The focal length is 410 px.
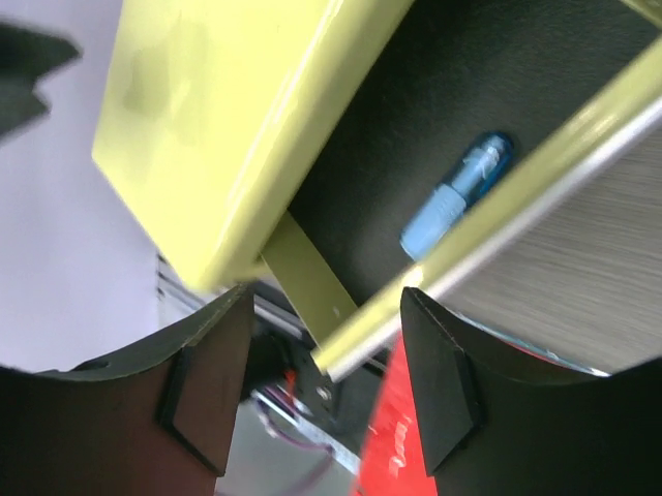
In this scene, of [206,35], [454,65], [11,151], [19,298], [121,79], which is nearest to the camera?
[206,35]

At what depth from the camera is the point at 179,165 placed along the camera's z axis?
23.6cm

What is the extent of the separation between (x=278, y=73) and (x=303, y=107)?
0.061 ft

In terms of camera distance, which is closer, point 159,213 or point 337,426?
point 159,213

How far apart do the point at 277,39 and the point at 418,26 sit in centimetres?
19.8

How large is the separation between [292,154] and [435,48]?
0.187 metres

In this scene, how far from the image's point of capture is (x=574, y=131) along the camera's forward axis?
6.01 inches

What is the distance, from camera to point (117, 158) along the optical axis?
0.275 meters

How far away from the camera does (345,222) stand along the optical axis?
0.403 m

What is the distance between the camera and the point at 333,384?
43.4cm

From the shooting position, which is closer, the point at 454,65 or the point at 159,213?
the point at 159,213

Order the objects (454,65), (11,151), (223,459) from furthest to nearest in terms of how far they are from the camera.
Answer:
(11,151) → (454,65) → (223,459)

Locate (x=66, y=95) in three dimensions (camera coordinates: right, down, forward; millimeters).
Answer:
(-348, -199, 524)

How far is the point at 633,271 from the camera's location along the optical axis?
254mm

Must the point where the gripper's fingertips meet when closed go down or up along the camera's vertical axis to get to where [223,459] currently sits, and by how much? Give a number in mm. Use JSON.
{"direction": "down", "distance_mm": 42}

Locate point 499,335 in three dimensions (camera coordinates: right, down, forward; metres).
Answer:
(0.129, 0.068, 0.313)

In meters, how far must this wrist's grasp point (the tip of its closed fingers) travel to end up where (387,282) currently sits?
0.237

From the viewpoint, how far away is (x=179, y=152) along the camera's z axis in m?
0.233

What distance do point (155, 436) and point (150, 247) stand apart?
0.661 meters

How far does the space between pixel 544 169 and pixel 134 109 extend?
235 mm

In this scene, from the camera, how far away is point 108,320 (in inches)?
25.61

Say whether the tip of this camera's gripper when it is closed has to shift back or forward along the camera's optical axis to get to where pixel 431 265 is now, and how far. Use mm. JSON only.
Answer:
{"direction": "forward", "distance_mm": 48}

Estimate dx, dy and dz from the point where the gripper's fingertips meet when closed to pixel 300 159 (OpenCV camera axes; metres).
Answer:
(-0.015, -0.066, 0.072)

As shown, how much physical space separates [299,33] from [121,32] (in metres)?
0.146

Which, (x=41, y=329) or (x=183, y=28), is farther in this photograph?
(x=41, y=329)

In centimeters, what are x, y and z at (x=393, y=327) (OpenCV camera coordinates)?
(3.3, 4.3, 22.1)

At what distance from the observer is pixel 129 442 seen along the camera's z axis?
62 millimetres
